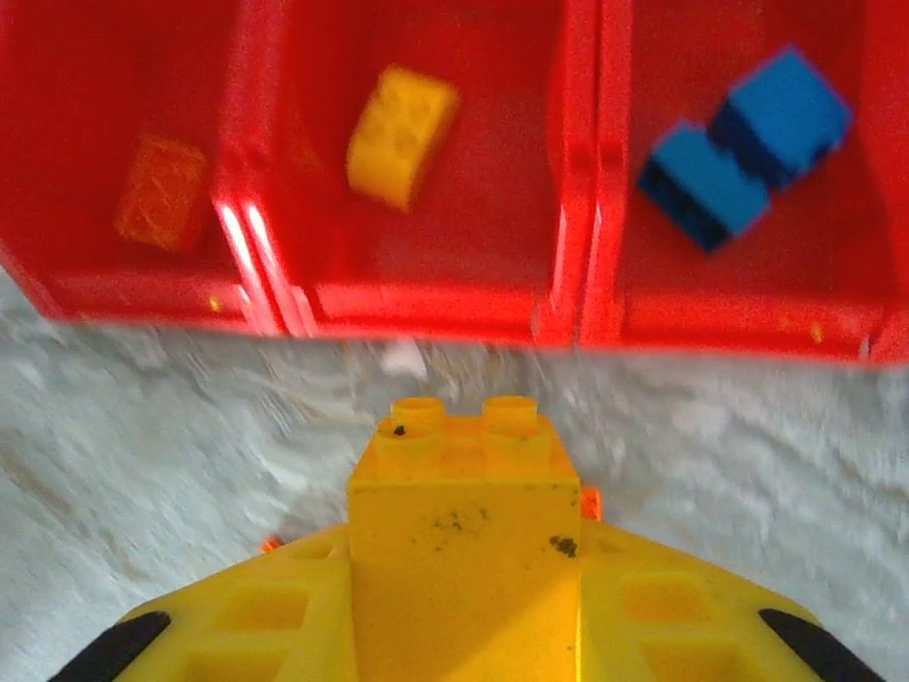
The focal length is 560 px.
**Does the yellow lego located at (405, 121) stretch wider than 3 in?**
no

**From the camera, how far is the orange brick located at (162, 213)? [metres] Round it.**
0.26

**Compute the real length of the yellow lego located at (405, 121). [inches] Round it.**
2

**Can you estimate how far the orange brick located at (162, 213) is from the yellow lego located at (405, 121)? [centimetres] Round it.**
12

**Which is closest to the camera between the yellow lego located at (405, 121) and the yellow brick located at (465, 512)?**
yellow brick

